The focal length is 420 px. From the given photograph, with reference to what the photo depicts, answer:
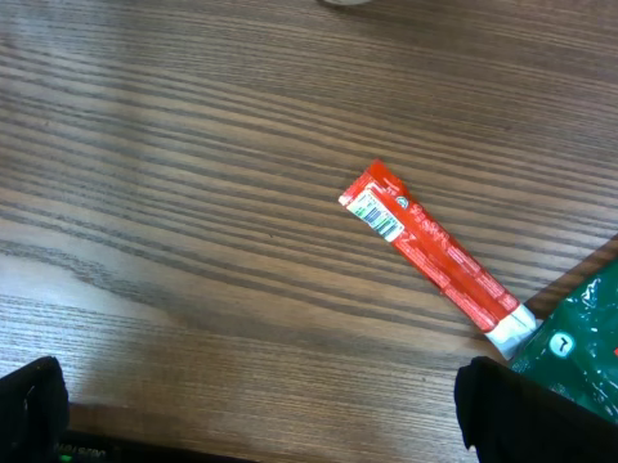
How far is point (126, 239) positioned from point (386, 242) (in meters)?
0.158

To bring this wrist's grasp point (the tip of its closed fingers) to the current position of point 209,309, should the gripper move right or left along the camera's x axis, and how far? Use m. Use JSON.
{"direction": "left", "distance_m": 0.052}

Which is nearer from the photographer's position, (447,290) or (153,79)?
(153,79)

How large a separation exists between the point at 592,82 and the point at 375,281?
0.170m

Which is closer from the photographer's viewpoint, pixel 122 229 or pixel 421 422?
pixel 122 229

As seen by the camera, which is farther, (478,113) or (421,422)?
(421,422)

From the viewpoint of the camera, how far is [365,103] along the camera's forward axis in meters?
0.247

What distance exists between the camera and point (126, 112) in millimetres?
236

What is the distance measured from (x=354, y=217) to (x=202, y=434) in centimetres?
16.9

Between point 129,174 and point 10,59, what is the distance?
95mm

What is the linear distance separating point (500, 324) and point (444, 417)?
2.79 inches

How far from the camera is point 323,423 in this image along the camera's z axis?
0.269m

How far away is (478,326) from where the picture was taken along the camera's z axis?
26.2 centimetres

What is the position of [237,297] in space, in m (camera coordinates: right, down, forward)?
(-0.044, 0.041, 0.254)

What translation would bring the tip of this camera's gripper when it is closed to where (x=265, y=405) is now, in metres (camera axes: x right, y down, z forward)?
(-0.018, 0.077, 0.170)

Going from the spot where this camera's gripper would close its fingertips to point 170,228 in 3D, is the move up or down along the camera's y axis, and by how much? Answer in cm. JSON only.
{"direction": "up", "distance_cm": 3.6}

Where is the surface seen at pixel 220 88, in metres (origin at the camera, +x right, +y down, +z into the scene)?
(-0.052, -0.083, 0.239)

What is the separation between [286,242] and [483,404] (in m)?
0.171

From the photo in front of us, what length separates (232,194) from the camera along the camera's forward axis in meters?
0.247

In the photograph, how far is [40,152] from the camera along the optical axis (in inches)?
9.20

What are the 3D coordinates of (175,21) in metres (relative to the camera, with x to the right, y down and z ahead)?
(-0.076, -0.121, 0.232)

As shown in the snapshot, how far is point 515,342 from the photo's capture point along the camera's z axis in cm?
26.2

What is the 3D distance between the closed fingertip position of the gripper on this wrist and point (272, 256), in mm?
160

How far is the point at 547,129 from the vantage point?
25.8 centimetres

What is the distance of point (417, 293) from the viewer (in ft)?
0.864
